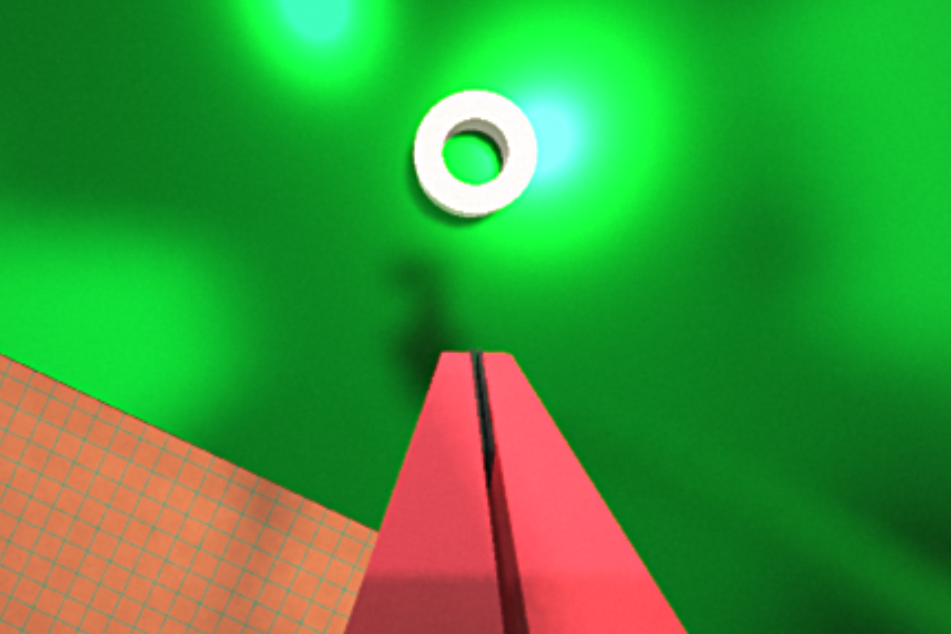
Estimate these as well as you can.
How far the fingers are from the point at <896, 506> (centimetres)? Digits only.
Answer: 28.9
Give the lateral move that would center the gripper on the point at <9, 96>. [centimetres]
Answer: left 22.1
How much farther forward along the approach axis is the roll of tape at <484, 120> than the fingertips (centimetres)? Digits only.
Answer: 15.8
